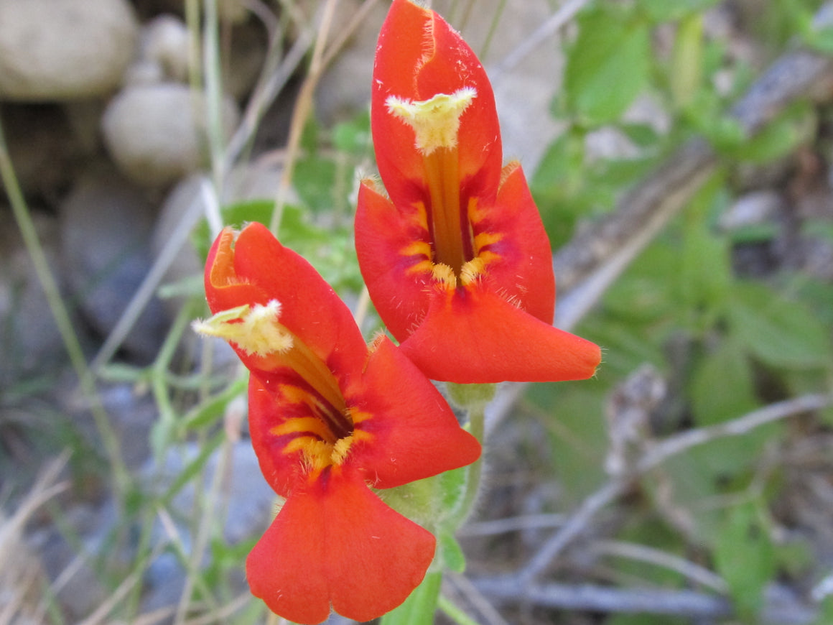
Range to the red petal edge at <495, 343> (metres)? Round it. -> About 0.09 meters
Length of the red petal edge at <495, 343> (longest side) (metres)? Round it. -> About 0.02 meters
